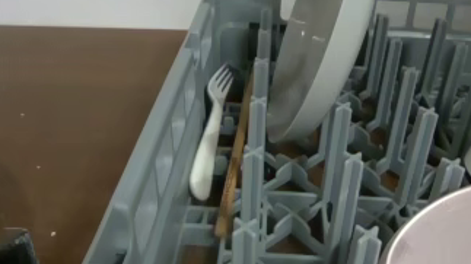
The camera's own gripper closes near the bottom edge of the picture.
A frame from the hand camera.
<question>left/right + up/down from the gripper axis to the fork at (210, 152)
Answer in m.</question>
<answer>The in-plane displacement from the gripper axis to the fork at (210, 152) amounts to 0.040 m left and 0.121 m down.</answer>
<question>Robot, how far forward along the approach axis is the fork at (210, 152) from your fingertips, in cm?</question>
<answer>Ignoring sideways offset, the fork at (210, 152) is ahead of the fingertips along the gripper's axis by 22.7 cm.</answer>
